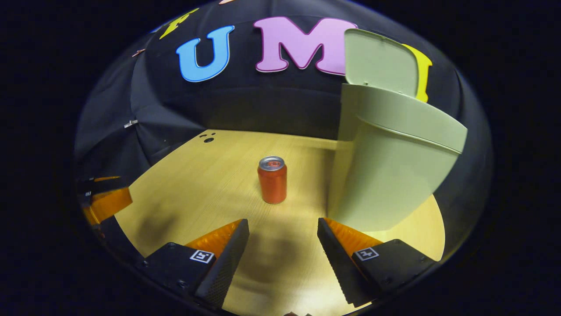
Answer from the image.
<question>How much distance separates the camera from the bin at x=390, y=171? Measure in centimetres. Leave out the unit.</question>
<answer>13.2</answer>
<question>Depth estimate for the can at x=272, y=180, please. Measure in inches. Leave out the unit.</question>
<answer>11.1</answer>
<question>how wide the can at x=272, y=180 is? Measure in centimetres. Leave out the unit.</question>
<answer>5.8</answer>
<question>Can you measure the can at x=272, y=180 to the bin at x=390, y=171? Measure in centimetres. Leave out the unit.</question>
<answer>21.4</answer>
